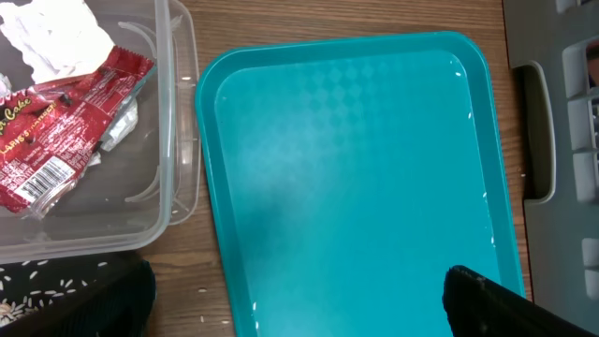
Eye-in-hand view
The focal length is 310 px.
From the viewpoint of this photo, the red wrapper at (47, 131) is 20.1 cm away.
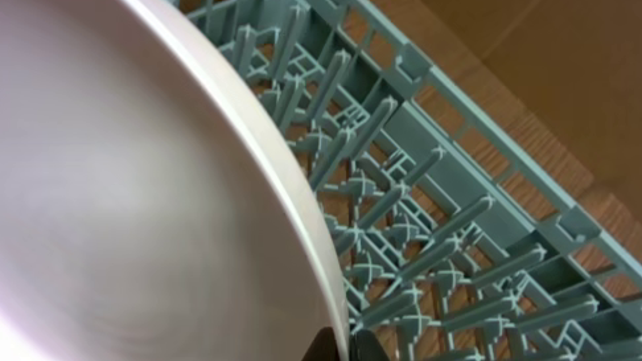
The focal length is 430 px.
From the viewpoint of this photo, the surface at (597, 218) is 47.3 cm away.
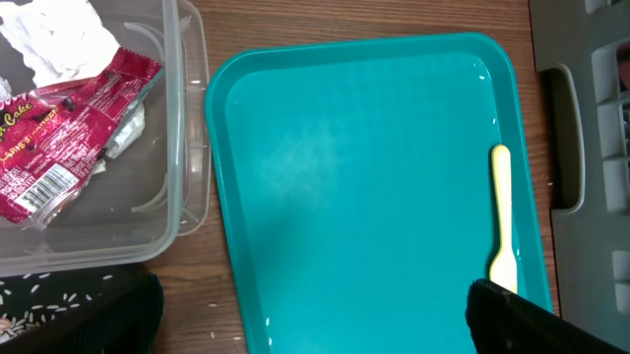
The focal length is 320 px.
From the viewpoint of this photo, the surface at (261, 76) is 27.3 cm away.
